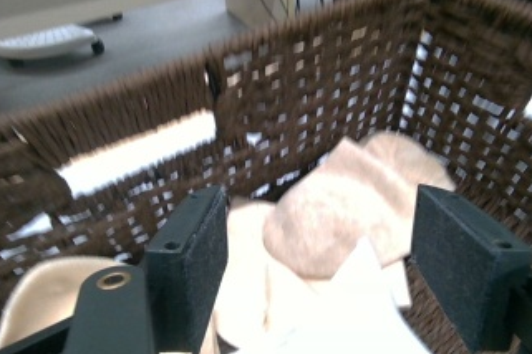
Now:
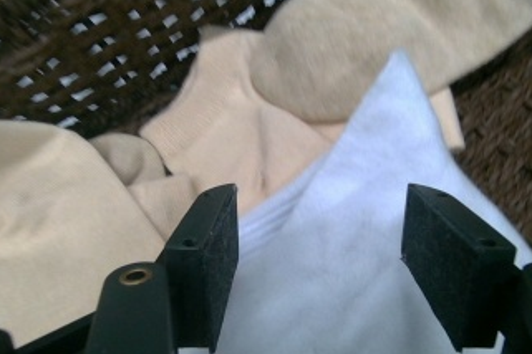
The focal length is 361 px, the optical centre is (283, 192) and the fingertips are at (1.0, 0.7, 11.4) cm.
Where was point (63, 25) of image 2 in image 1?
[146, 199]
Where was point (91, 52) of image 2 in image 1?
[156, 214]
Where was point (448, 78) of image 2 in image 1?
[401, 253]
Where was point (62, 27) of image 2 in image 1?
[145, 200]
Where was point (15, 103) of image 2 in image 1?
[99, 246]
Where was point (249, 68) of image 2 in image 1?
[262, 233]
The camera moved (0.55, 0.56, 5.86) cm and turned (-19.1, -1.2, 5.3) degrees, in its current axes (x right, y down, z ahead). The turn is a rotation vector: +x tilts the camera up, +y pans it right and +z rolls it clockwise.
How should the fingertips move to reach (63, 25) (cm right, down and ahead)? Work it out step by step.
Same point in image 1: (146, 199)
Lens distortion: small
Corrected for the turn = (146, 199) rotated by (19.1, 1.2, -5.3) degrees = (144, 89)
Disparity in x = 144 - 63 = 81 px
Pixels from centre = 144 - 283 = -139 px
Depth = (focal length * move right - pixels from centre * move ahead) / disparity = (361 * 0.55 - (-139) * 5.86) / 81 = (198.55 - (-814.54)) / 81 = 1013.09 / 81 = 12.5 cm
Right of the camera = (x - centre x) * depth / focal length = (63 - 283) * 12.5 / 361 = -7.6 cm
Down from the camera = (y - centre y) * depth / focal length = (25 - 192) * 12.5 / 361 = -5.8 cm
From the fingertips = (right, down, depth) - fingertips = (-7.6, -5.8, 12.5) - (1.0, 0.7, 11.4) = (-8.6, -6.5, 1.1) cm
Is that point where the fingertips would close? no
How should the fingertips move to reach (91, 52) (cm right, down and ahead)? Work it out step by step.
Same point in image 1: (156, 214)
Lens distortion: small
Corrected for the turn = (156, 214) rotated by (19.1, 1.2, -5.3) degrees = (158, 103)
Disparity in x = 158 - 91 = 67 px
Pixels from centre = 158 - 283 = -125 px
Depth = (focal length * move right - pixels from centre * move ahead) / disparity = (361 * 0.55 - (-125) * 5.86) / 67 = (198.55 - (-732.5)) / 67 = 931.05 / 67 = 13.9 cm
Right of the camera ≈ -7.5 cm
Down from the camera ≈ -5.5 cm
From the fingertips = (right, down, depth) - fingertips = (-7.5, -5.5, 13.9) - (1.0, 0.7, 11.4) = (-8.5, -6.2, 2.5) cm
Is that point where the fingertips would close? no
